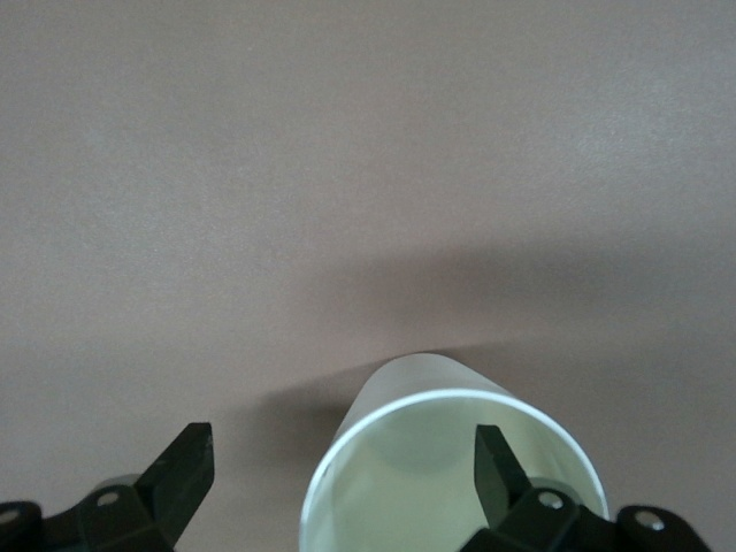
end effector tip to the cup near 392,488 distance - 3.2 cm
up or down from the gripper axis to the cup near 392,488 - down
